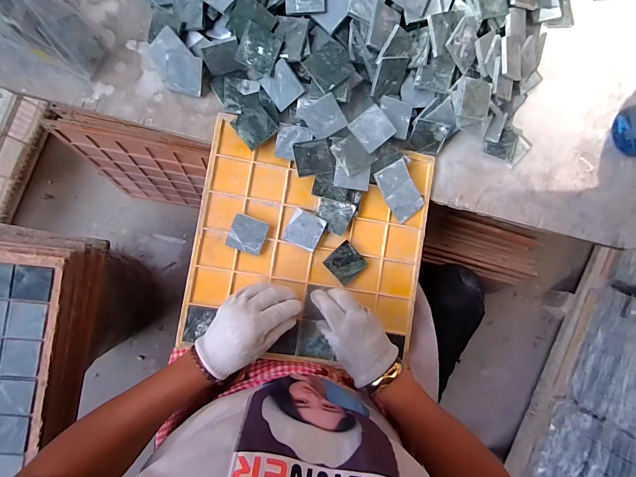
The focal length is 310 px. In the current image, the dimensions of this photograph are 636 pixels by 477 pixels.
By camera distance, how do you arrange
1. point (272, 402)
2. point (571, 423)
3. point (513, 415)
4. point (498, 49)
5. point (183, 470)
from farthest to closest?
1. point (513, 415)
2. point (571, 423)
3. point (498, 49)
4. point (272, 402)
5. point (183, 470)

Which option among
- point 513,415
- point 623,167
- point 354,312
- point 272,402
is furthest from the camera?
point 513,415

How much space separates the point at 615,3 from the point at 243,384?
0.839m

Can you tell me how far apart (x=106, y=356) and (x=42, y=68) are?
68.4cm

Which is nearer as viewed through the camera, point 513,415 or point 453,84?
point 453,84

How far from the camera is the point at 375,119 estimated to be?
420mm

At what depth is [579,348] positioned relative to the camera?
0.877 meters

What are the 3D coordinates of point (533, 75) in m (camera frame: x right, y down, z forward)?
(0.337, -0.255, 0.486)

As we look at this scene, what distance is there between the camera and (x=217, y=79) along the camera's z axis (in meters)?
0.439

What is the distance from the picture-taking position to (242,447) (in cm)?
24.8

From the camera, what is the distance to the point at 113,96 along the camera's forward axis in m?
0.428

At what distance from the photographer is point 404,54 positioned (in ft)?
1.357

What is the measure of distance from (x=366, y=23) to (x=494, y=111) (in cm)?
22.3

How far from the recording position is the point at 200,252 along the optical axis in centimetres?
43.2

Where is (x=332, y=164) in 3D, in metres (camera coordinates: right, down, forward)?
(0.020, -0.103, 0.430)

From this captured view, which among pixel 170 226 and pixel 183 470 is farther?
pixel 170 226

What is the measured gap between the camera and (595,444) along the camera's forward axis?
73.9 cm

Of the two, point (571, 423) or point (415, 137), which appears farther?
point (571, 423)

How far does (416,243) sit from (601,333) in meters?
0.782

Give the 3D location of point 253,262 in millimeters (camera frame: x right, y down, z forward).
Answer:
(-91, 34, 438)

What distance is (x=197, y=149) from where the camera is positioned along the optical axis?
1.860 ft

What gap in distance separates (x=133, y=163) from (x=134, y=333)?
0.435 meters

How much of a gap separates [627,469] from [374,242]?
0.790 m
